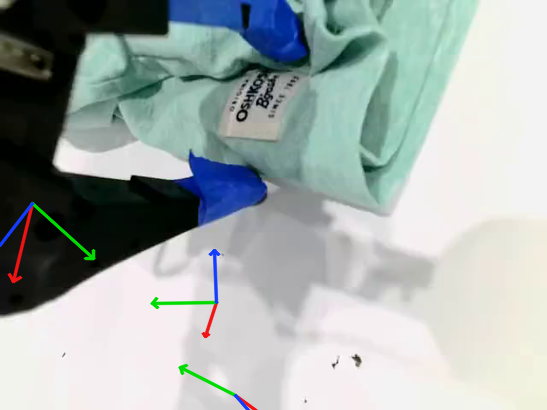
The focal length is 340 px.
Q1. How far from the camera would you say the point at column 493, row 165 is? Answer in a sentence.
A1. The distance from the camera to the point at column 493, row 165 is 6.9 centimeters.

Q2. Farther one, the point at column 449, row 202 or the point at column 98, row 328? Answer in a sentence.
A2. Measured from the camera, the farther of the point at column 449, row 202 and the point at column 98, row 328 is the point at column 98, row 328.

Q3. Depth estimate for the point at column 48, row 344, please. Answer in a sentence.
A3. Measured from the camera, the point at column 48, row 344 is 22.2 centimeters away.

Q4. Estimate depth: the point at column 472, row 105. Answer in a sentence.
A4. The point at column 472, row 105 has a depth from the camera of 7.1 centimeters.

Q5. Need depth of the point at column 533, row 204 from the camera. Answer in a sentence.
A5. The distance from the camera to the point at column 533, row 204 comes out to 6.5 centimeters.

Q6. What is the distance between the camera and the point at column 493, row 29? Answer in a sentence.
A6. The camera sees the point at column 493, row 29 at a depth of 6.9 centimeters.

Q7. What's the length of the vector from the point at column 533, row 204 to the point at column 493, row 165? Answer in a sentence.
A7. The estimated distance from the point at column 493, row 165 to the point at column 533, row 204 is 1.0 centimeters.

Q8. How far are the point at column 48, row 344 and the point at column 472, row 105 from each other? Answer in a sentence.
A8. Taking depth into account, the point at column 48, row 344 and the point at column 472, row 105 are 27.0 centimeters apart.

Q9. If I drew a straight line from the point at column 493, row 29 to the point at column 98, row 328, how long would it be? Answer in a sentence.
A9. The 3D distance between the point at column 493, row 29 and the point at column 98, row 328 comes to 20.4 centimeters.

